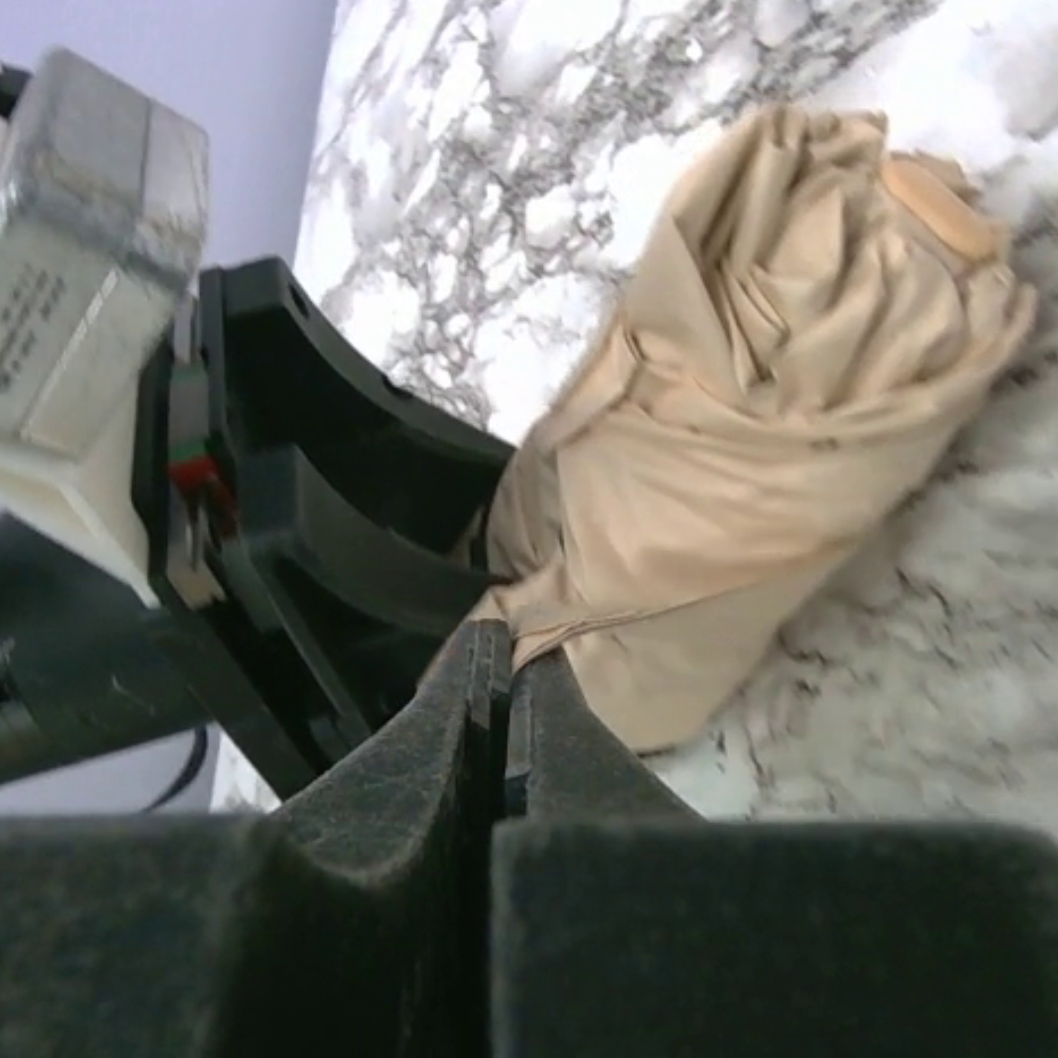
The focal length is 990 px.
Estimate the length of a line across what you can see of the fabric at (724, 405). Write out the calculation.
Physical size ≈ 6.2 cm
Edge pixels: (609, 320), (883, 522)
Size in the image = √((883 − 609)² + (522 − 320)²) = 340 px
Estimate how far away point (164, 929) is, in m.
0.03
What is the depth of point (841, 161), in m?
0.16
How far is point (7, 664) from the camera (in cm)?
18.3
